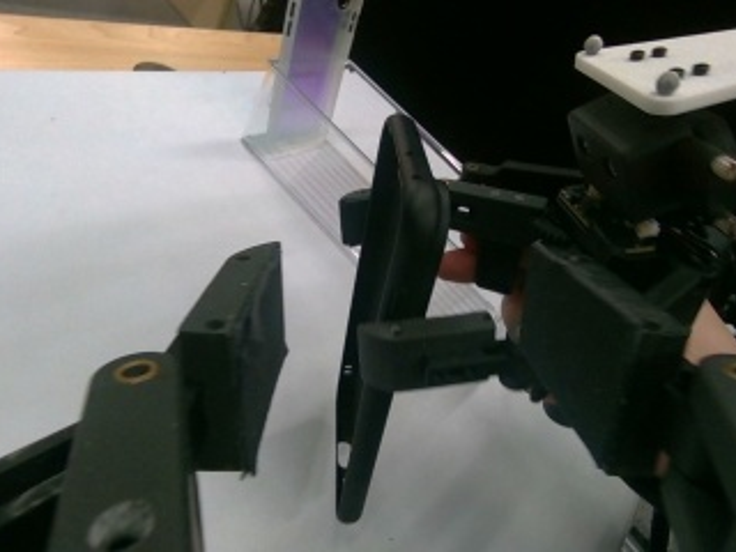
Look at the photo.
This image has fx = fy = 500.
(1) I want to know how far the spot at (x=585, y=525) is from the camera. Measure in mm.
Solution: 327 millimetres
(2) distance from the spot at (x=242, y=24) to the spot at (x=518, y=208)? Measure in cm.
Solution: 186 centimetres
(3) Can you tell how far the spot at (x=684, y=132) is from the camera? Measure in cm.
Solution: 16 centimetres
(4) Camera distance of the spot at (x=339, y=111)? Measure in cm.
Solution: 52 centimetres
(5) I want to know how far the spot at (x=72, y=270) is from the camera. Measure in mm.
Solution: 262 millimetres
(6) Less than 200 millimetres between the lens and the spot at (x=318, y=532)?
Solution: No
